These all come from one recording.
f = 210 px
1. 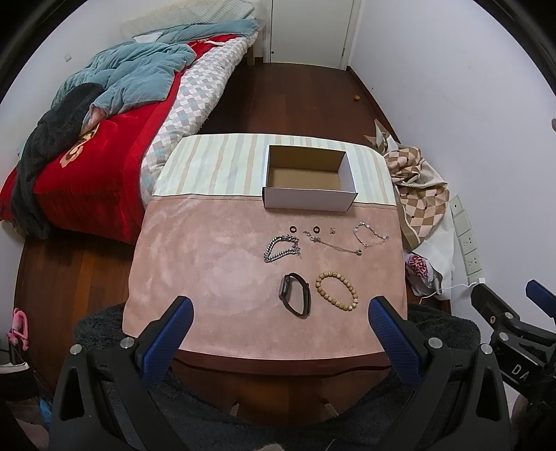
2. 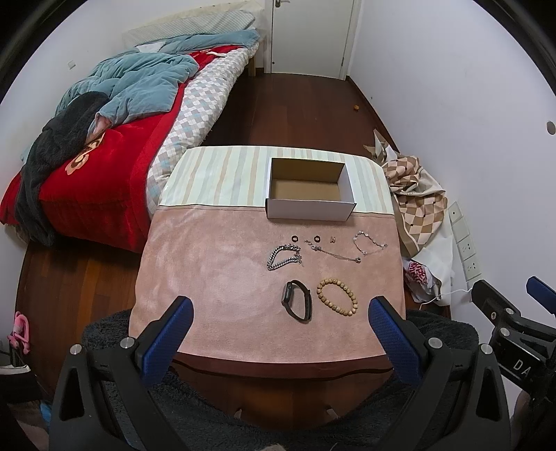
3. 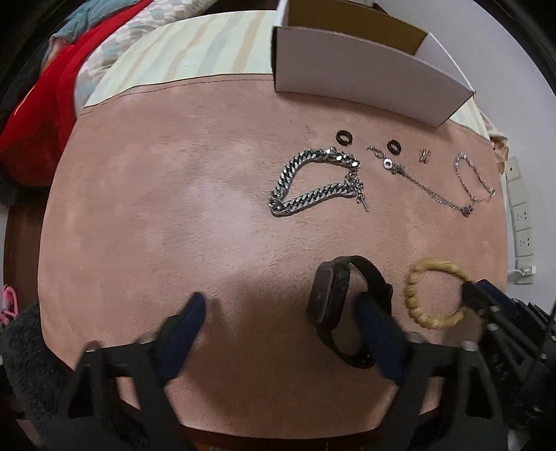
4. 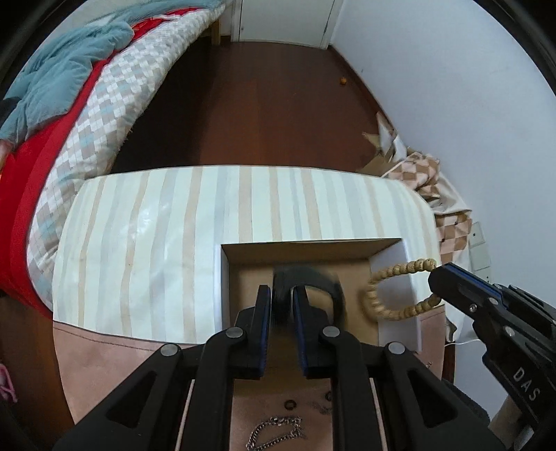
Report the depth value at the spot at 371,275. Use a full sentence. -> The distance between the lens and the spot at 371,275 is 24.2cm.
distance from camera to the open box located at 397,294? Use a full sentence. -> The estimated depth of the open box located at 397,294 from the camera is 19.5cm.
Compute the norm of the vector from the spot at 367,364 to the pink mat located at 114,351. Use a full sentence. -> The actual distance between the spot at 367,364 and the pink mat located at 114,351 is close to 26.1cm.
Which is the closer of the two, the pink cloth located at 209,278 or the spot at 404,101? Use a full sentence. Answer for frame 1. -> Looking at the pink cloth located at 209,278 and the spot at 404,101, the camera sits closer to the pink cloth located at 209,278.
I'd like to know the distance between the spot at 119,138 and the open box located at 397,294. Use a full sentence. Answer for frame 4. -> The actual distance between the spot at 119,138 and the open box located at 397,294 is close to 53.4cm.
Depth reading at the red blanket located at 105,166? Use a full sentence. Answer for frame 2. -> The scene depth at the red blanket located at 105,166 is 45.5cm.
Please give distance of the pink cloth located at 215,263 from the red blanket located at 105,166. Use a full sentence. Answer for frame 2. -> The direct distance between the pink cloth located at 215,263 and the red blanket located at 105,166 works out to 48.1cm.
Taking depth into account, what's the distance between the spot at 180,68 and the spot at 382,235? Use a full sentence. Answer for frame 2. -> The Euclidean distance from the spot at 180,68 to the spot at 382,235 measures 103.9cm.
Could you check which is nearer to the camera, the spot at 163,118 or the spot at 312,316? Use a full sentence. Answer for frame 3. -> Comparing how far the spot at 163,118 and the spot at 312,316 are from the camera, the nearer is the spot at 312,316.
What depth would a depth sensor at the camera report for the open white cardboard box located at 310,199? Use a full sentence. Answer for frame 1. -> Along the camera's viewing axis, the open white cardboard box located at 310,199 is 41.9cm out.
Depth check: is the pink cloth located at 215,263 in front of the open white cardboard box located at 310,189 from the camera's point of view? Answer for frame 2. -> Yep
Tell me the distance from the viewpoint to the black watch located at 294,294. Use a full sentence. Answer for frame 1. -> The black watch located at 294,294 appears at a camera distance of 36.8cm.
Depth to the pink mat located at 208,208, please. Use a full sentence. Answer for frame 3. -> The pink mat located at 208,208 lies at roughly 14.1cm from the camera.
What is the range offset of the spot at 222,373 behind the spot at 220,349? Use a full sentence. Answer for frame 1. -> Measured from the camera, the spot at 222,373 sits behind the spot at 220,349 by 34.4cm.
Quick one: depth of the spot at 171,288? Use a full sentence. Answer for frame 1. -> The depth of the spot at 171,288 is 35.6cm.
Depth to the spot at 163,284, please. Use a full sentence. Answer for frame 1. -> In camera coordinates, the spot at 163,284 has a depth of 35.7cm.
